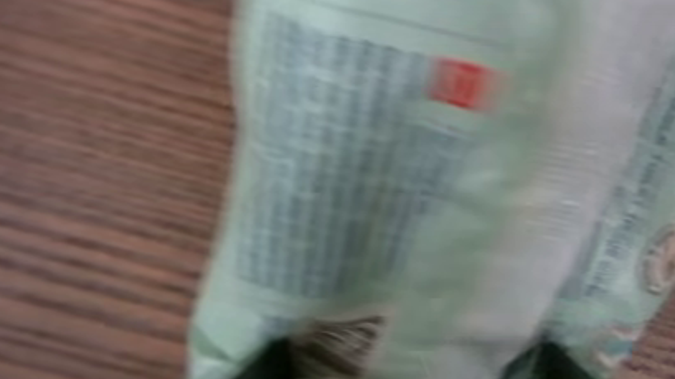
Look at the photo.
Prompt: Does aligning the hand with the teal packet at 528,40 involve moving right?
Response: yep

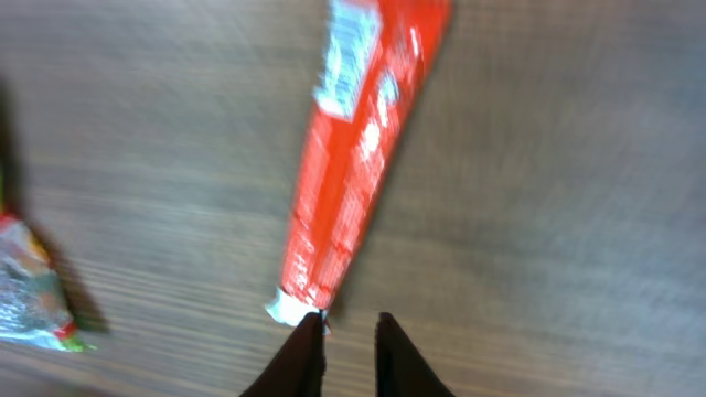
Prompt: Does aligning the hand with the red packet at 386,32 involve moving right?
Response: yep

